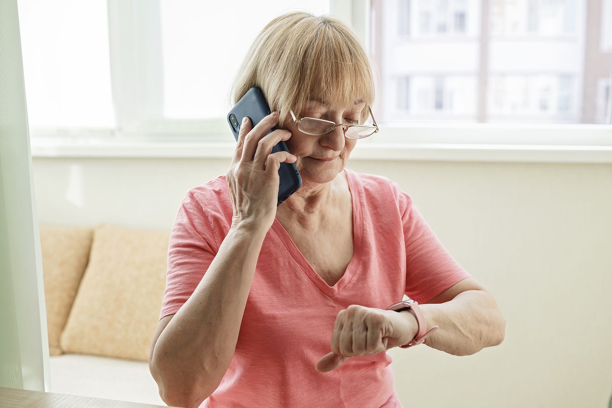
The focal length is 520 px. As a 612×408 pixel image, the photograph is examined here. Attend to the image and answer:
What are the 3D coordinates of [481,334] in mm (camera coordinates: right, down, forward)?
(369, 273, 1091)

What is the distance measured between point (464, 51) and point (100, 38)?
139 centimetres

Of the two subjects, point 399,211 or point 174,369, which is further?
point 399,211

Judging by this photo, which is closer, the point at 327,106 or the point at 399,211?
the point at 327,106

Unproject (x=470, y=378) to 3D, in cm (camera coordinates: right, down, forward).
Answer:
(56, 59, 175)

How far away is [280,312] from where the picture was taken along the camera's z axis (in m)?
1.04

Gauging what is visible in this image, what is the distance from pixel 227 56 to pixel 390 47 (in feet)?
1.98

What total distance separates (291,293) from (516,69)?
125 centimetres

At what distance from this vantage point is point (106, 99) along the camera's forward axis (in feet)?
6.89

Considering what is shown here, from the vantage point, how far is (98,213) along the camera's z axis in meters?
2.13

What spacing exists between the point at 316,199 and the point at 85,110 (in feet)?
4.52

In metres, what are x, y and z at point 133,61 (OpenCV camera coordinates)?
(-0.67, -0.56, 2.03)

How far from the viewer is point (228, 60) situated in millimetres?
1945

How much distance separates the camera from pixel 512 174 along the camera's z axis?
5.43 feet

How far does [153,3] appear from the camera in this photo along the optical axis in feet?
6.56

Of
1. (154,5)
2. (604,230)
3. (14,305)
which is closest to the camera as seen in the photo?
(14,305)

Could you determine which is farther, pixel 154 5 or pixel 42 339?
pixel 154 5

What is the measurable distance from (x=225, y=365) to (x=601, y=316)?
1282mm

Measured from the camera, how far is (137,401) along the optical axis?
1.60 metres

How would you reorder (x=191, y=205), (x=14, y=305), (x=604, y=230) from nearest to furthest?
(x=14, y=305) → (x=191, y=205) → (x=604, y=230)

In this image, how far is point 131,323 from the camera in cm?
183

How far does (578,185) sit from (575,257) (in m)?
0.23

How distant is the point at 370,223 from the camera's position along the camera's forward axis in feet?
3.94
